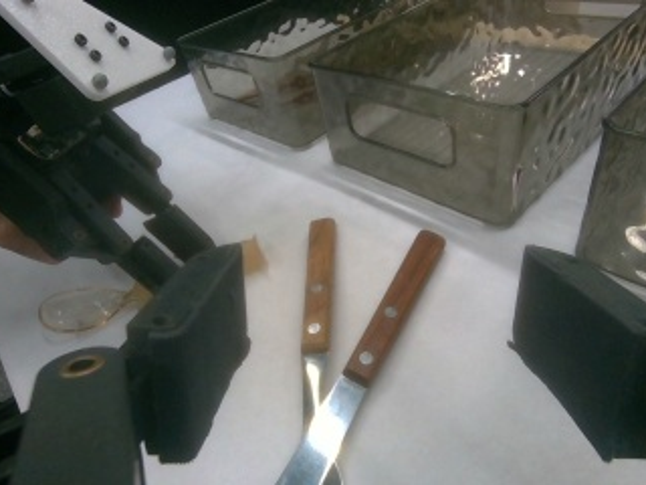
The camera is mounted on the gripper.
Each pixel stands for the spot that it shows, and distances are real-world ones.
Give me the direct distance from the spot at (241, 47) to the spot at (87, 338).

~32.4 centimeters

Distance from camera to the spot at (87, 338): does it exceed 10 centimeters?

Yes

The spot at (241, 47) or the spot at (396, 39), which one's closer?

The spot at (396, 39)

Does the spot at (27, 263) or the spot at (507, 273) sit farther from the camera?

The spot at (27, 263)

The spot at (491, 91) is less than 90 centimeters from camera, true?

Yes

